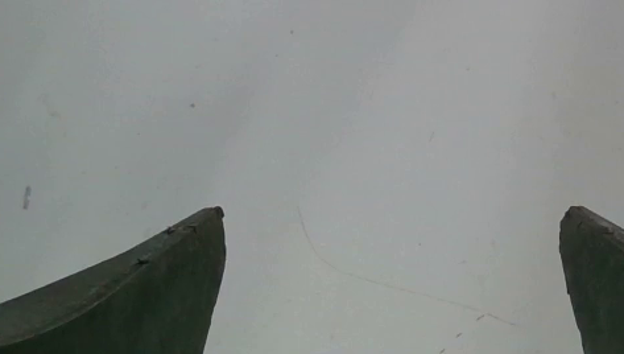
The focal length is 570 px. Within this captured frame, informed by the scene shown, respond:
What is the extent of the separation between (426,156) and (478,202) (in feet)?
0.160

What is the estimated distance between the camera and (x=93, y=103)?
360 mm

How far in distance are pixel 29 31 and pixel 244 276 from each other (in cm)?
19.6

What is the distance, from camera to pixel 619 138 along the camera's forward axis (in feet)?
1.404

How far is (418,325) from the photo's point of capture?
35.7 centimetres

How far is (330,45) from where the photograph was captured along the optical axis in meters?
0.401

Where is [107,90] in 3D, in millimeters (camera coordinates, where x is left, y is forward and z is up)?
(122, 363, 53)

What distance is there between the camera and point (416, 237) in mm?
373

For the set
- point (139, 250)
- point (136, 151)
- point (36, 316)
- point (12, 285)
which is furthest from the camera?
point (136, 151)

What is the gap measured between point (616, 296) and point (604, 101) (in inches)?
15.26

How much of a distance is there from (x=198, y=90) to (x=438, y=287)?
7.86 inches

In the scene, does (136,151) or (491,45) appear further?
(491,45)

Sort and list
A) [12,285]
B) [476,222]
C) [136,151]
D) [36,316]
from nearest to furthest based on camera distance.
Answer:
[36,316] < [12,285] < [136,151] < [476,222]

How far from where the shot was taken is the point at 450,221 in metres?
0.381

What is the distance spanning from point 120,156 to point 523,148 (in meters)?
0.275

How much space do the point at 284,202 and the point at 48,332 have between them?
11.13 inches

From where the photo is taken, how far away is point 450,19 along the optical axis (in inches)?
16.81

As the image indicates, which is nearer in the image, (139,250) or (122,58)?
(139,250)

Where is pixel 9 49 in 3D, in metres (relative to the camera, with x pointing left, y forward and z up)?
(0.175, 0.359, 0.076)

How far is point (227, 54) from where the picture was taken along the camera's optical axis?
38.4 centimetres

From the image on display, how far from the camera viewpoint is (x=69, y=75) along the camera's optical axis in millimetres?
362

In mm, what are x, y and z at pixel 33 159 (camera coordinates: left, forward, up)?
(154, 345, 11)
